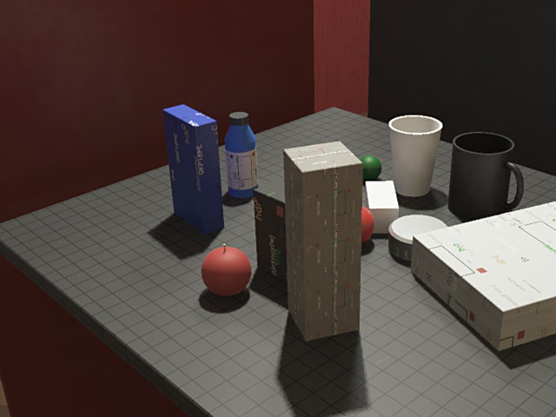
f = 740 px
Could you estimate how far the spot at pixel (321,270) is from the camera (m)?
0.84
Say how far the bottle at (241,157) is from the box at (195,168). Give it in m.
0.13
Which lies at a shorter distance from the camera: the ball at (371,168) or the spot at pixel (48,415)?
ball at (371,168)
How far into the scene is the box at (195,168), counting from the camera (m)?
1.07
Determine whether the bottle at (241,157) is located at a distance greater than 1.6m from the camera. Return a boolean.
False
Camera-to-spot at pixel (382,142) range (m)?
1.42
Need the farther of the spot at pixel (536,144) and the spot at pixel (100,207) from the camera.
spot at pixel (536,144)
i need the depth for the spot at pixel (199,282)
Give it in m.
1.00
